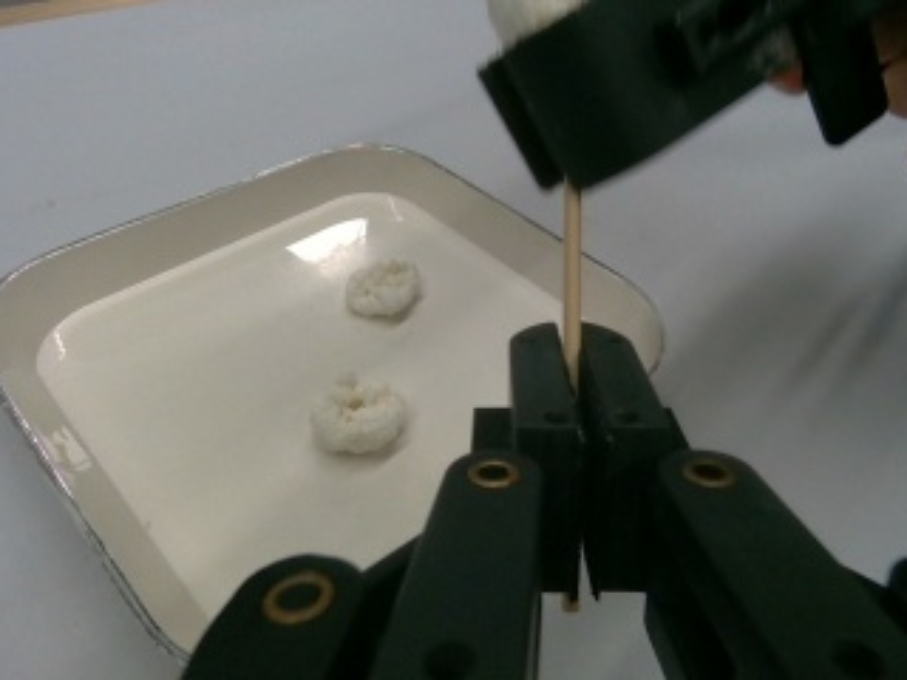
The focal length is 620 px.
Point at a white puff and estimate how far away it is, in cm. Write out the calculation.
Position in the image: (358, 417)
Endpoints: (310, 413), (403, 413)
Apparent size = 403 - 310 = 93 px
Physical size ≈ 2.3 cm
Distance from the camera = focal length · physical size / apparent size = 620 · 2.3 / 93 = 15.3 cm
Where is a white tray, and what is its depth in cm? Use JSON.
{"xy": [165, 338], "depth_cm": 18.2}
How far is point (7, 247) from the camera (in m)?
0.207
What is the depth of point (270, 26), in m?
0.359
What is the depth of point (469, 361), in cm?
18.6
